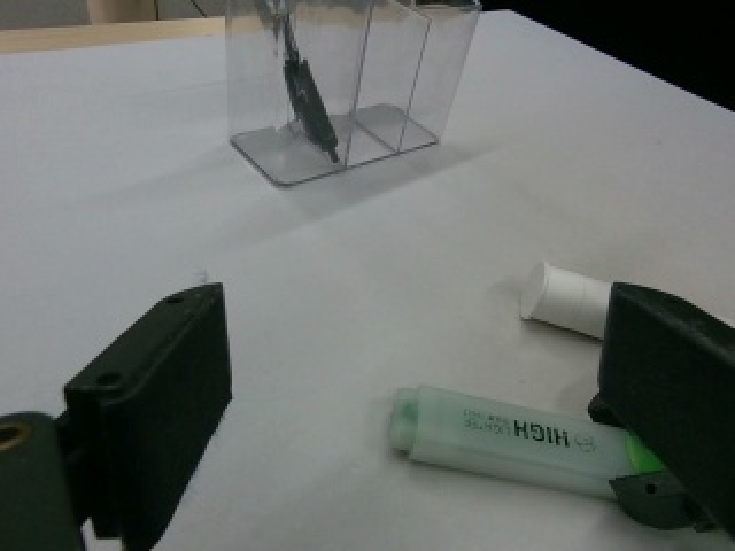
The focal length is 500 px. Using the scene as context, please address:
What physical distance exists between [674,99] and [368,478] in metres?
0.495

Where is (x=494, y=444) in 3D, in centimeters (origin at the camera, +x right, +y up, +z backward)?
(4.2, -5.6, -16.3)

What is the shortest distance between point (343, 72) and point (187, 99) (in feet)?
0.432

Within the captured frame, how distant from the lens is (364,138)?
10.96 inches

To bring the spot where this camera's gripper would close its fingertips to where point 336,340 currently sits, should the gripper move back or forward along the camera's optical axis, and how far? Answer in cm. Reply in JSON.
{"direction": "forward", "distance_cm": 8.3}

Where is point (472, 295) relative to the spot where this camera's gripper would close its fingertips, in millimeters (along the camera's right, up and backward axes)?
(36, -1, -116)

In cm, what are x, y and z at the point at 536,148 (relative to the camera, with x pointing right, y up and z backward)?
(12.0, 9.0, -35.1)

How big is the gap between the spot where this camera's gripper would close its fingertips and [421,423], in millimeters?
63

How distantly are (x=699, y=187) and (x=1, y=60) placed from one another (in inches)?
18.69

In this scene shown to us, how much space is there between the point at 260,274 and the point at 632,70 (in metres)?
0.501

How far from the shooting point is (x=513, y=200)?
0.968 ft

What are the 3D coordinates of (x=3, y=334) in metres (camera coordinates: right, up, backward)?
(-0.126, -0.020, -0.174)

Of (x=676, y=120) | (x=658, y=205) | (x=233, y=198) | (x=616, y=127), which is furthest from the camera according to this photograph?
(x=676, y=120)

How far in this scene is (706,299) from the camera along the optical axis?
25.6 centimetres

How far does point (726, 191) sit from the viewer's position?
35.1 centimetres

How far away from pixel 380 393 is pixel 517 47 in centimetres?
46.1

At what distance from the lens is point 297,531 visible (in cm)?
14.3

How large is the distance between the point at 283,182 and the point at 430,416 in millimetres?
153

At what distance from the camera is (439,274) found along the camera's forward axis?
0.236 meters

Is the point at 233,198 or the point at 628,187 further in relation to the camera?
the point at 628,187

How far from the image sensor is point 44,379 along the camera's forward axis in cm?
16.4

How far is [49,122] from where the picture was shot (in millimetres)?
274

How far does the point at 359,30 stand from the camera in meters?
0.229

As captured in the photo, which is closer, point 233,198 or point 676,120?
point 233,198

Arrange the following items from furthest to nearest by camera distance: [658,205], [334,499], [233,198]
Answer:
1. [658,205]
2. [233,198]
3. [334,499]

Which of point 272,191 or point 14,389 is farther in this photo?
point 272,191

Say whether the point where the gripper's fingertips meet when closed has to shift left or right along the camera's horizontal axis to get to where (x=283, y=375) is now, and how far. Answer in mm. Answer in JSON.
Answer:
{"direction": "left", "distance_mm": 42}
